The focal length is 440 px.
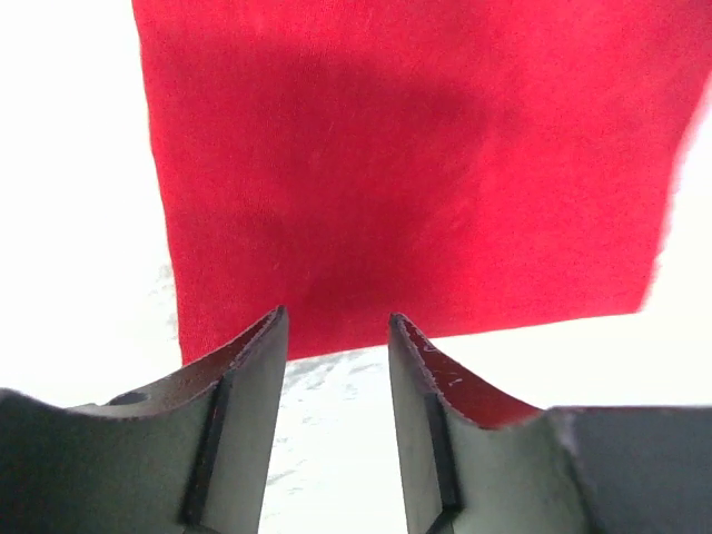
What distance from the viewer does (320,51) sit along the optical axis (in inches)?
5.84

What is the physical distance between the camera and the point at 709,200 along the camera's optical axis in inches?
10.29

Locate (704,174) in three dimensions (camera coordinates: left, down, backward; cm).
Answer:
(-20.3, -5.6, -25.0)

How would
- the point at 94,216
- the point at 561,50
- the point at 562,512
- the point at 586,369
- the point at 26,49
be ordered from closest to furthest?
the point at 562,512
the point at 26,49
the point at 94,216
the point at 561,50
the point at 586,369

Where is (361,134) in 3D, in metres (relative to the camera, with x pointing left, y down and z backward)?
(-0.003, -0.052, -0.167)

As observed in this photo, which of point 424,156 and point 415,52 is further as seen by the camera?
point 424,156

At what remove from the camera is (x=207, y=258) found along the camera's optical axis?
16.8 cm

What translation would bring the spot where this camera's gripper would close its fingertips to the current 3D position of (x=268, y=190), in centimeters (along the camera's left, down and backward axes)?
(2.6, -4.7, -1.4)

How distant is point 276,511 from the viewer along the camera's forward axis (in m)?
0.245

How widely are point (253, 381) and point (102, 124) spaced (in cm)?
10.0

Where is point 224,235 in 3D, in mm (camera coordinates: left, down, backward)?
(50, -13, -166)

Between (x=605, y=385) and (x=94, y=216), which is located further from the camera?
(x=605, y=385)

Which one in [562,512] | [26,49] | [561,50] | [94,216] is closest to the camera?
[562,512]

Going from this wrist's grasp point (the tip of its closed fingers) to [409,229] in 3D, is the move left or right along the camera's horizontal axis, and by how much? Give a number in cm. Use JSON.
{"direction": "right", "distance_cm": 3.0}

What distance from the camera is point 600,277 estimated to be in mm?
242

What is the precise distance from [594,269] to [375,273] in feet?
0.426

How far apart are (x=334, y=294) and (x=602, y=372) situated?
218mm

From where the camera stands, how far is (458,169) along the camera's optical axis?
0.610ft

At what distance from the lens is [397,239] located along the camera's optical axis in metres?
0.191

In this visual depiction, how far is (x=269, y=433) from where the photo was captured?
124 mm

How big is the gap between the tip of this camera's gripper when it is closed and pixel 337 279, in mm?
43

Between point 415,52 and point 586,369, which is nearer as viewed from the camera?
point 415,52

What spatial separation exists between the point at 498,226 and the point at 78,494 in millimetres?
189

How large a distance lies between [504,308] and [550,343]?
61 mm

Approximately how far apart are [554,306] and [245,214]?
176 millimetres

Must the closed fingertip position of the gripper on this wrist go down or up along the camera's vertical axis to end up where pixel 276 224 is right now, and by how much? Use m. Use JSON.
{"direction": "up", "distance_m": 0.035}

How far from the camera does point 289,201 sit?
16.8 cm
